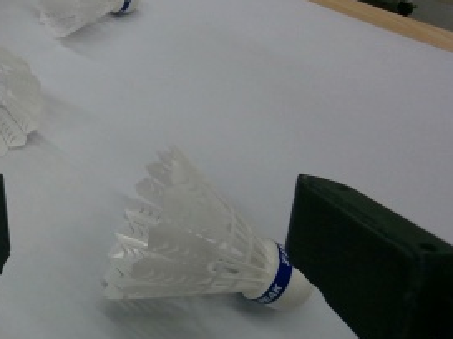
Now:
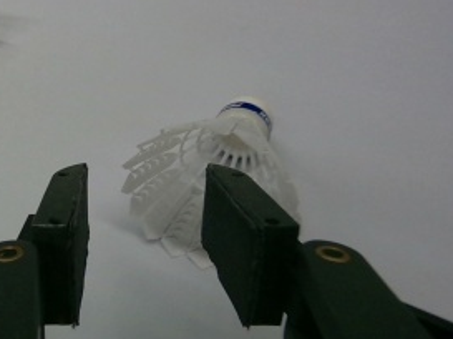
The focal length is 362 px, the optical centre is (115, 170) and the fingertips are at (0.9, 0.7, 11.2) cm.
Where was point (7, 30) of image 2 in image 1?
[50, 117]
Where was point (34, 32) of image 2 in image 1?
[83, 131]
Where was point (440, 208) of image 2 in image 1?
out of view
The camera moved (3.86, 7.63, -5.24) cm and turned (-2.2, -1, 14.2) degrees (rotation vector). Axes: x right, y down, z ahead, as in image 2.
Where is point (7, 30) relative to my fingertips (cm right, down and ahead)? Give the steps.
Same point in image 1: (50, 117)
Lens distortion: small
Without the rotation = (50, 117) rotated by (2.2, 1, -14.2) degrees = (43, 120)
Disparity in y = 120 - 30 = 90 px
Pixels from centre = 120 - 170 = -50 px
Depth = (focal length × move down - pixels from centre × move ahead) / disparity = (362 × 7.63 - (-50) × (-5.24)) / 90 = (2762.06 - 262) / 90 = 2500.06 / 90 = 27.8 cm
Right of the camera = (x - centre x) × depth / focal length = (7 - 115) × 27.8 / 362 = -8.3 cm
Down from the camera = (y - centre y) × depth / focal length = (30 - 170) × 27.8 / 362 = -10.8 cm
From the fingertips = (right, down, depth) - fingertips = (-8.3, -10.8, 27.8) - (0.9, 0.7, 11.2) = (-9.2, -11.5, 16.6) cm
Between the fingers? no
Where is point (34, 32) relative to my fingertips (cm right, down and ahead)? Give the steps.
Same point in image 1: (83, 131)
Lens distortion: small
Without the rotation = (83, 131) rotated by (2.2, 1, -14.2) degrees = (79, 125)
Disparity in y = 125 - 32 = 93 px
Pixels from centre = 125 - 170 = -45 px
Depth = (focal length × move down - pixels from centre × move ahead) / disparity = (362 × 7.63 - (-45) × (-5.24)) / 93 = (2762.06 - 235.8) / 93 = 2526.26 / 93 = 27.2 cm
Right of the camera = (x - centre x) × depth / focal length = (34 - 115) × 27.2 / 362 = -6.1 cm
Down from the camera = (y - centre y) × depth / focal length = (32 - 170) × 27.2 / 362 = -10.4 cm
From the fingertips = (right, down, depth) - fingertips = (-6.1, -10.4, 27.2) - (0.9, 0.7, 11.2) = (-7.0, -11.1, 16.0) cm
Between the fingers? no
